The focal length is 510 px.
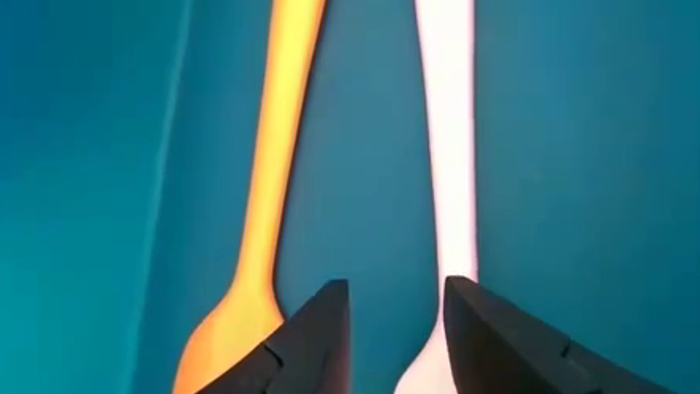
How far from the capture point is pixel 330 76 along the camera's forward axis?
0.514 feet

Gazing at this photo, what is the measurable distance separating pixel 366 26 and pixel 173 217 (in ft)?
0.27

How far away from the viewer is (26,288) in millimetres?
118

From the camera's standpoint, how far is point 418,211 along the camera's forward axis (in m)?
0.15

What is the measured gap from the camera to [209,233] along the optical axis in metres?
0.15

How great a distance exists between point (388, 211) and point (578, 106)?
6.0cm

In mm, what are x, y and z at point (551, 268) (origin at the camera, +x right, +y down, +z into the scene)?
(54, 19, 137)

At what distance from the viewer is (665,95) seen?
0.14 m

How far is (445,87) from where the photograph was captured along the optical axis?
146 mm

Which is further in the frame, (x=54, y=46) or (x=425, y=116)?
(x=425, y=116)

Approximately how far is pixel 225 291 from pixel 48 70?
2.91 inches

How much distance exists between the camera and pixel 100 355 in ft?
0.46

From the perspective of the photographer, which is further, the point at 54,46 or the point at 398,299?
the point at 398,299

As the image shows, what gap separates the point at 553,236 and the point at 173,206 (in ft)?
0.37

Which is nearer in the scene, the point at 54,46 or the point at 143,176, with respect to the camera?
the point at 54,46

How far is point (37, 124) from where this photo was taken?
11.8 cm

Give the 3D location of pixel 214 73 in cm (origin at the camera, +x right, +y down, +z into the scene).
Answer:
(-4.3, -3.9, 16.3)

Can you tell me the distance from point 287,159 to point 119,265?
0.189 feet

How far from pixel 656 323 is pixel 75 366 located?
5.96 inches

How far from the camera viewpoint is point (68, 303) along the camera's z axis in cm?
13.0

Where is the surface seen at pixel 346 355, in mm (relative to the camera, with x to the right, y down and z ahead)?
(-1, 27, 88)
